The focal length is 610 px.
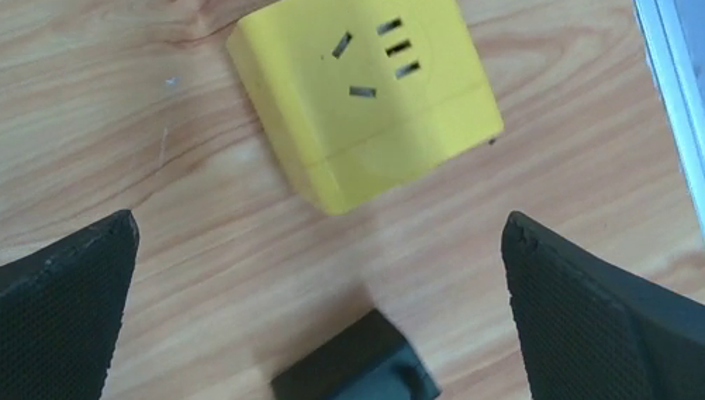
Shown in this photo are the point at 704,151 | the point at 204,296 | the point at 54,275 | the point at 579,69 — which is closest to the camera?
the point at 54,275

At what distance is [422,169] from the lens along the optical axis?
170 mm

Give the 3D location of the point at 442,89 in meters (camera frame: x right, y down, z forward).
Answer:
(0.025, -0.031, 0.168)

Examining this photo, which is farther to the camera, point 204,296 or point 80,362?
point 204,296

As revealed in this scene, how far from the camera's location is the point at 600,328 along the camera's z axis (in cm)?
9.4

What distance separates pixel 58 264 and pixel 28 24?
0.118 meters

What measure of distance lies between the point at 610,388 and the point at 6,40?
0.195 meters

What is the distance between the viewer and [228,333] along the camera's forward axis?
0.728 ft

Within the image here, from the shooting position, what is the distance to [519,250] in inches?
5.26

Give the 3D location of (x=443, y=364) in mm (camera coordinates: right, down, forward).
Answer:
(36, 64, 247)

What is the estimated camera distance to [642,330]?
0.266 ft

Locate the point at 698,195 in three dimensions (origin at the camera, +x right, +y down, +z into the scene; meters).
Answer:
(0.158, -0.003, 0.278)

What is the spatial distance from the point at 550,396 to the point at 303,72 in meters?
0.095

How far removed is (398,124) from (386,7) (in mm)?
32

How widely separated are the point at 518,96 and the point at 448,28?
0.085 m

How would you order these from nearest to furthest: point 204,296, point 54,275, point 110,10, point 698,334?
point 698,334 → point 54,275 → point 110,10 → point 204,296

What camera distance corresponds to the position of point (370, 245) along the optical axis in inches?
9.15

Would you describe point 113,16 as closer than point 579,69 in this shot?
Yes

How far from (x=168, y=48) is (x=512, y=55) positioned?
0.132 m

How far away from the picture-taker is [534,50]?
0.788 ft

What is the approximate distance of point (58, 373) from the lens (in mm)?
111

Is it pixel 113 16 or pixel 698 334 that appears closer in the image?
pixel 698 334

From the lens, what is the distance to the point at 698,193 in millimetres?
278
